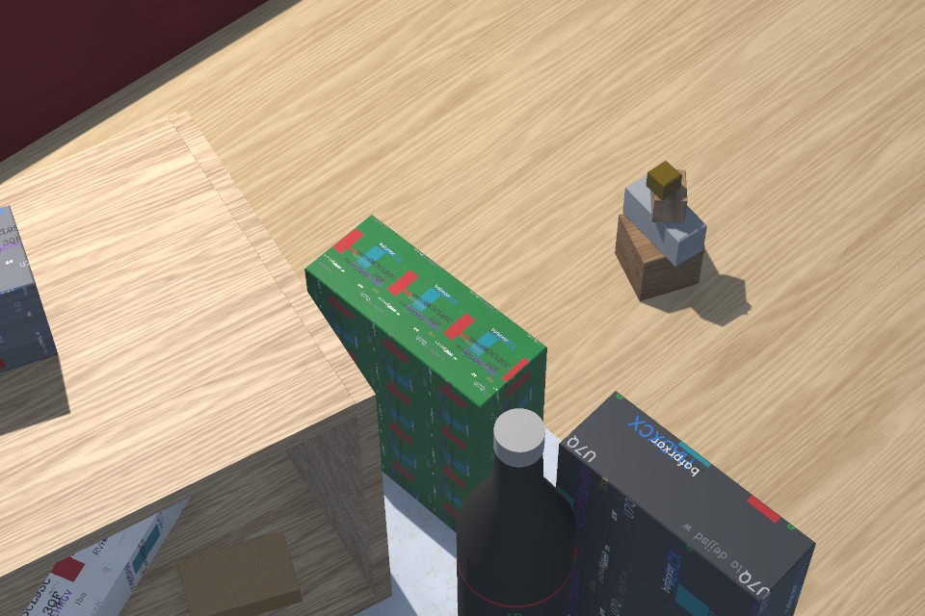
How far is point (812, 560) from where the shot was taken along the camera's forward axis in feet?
4.440

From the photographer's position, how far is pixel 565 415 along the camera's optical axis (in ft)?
4.686

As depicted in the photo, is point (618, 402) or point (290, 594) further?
point (290, 594)

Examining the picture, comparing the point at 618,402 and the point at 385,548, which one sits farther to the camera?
the point at 385,548

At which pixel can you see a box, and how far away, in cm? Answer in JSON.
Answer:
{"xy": [241, 578], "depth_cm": 130.8}

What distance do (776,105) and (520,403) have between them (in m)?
0.501

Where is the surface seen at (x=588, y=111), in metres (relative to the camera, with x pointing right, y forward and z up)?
(0.110, 1.611, 0.173)

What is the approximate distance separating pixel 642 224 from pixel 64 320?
1.652 ft

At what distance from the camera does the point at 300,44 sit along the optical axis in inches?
65.35

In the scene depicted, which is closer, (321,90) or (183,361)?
(183,361)

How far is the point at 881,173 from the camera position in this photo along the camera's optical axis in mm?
1568

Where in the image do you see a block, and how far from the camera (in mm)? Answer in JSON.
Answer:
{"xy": [664, 234], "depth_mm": 1433}

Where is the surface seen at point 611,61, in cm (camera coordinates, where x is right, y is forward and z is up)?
(13.4, 164.6, 22.2)

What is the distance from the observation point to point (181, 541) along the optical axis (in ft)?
4.431

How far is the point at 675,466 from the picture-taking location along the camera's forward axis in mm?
1150

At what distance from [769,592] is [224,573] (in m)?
0.413

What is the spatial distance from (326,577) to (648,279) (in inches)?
14.11

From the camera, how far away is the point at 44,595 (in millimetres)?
1281

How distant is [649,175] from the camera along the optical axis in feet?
4.591
